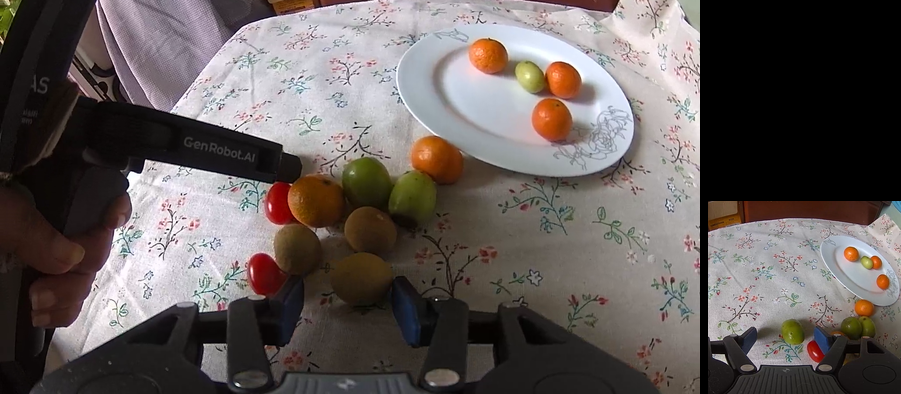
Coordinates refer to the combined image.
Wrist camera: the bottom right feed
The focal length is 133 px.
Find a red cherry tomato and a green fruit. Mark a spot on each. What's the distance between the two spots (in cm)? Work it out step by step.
Red cherry tomato: pixel (815, 351), depth ≈ 14.5 cm
Green fruit: pixel (792, 332), depth ≈ 14.9 cm
Offset in the image plane ≈ 3.6 cm
Depth offset = 14.9 - 14.5 = 0.4 cm
Total distance = √(offset in the image plane² + depth offset²) = √(3.6² + 0.4²) = 3.6 cm
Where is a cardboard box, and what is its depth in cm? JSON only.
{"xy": [722, 213], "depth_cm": 34.7}
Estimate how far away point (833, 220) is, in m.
0.34
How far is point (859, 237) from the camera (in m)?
0.34
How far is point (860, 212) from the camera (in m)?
0.32
